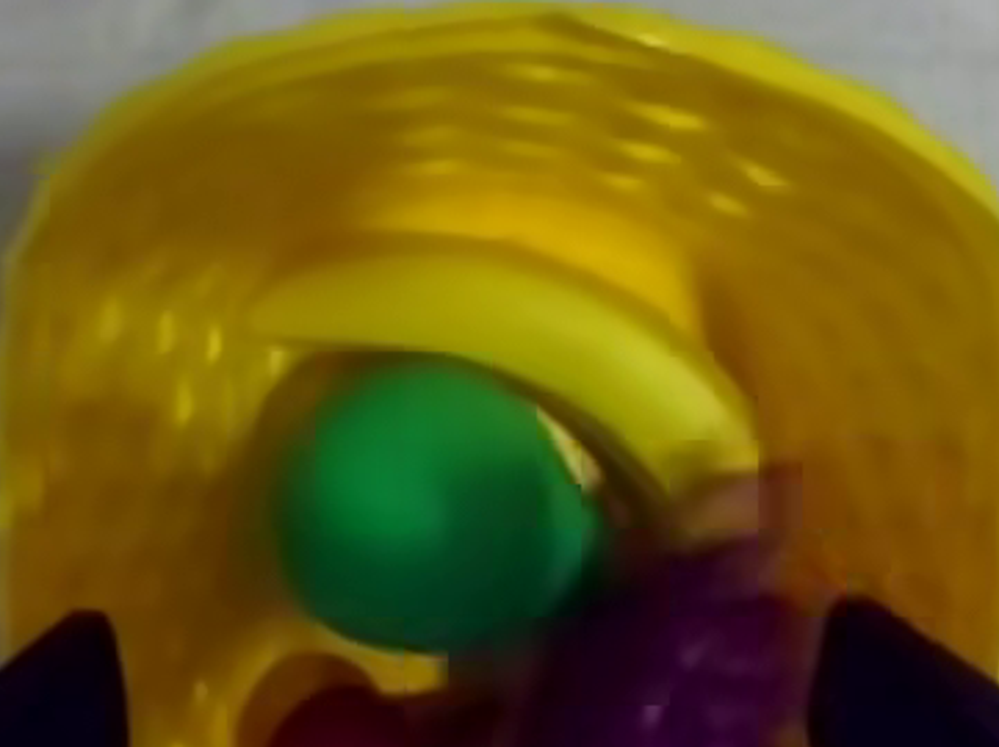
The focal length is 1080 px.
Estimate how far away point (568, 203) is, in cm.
25.6
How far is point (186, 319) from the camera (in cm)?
24.8
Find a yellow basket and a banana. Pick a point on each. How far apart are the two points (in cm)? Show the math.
Yellow basket: pixel (599, 136), depth ≈ 22.6 cm
Banana: pixel (433, 294), depth ≈ 26.3 cm
Difference across the image ≈ 4.8 cm
Depth difference = 26.3 − 22.6 = 3.7 cm
Distance = √(difference across the image² + depth difference²) = √(4.8² + 3.7²) = 6.1 cm
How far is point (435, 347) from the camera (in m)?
0.264
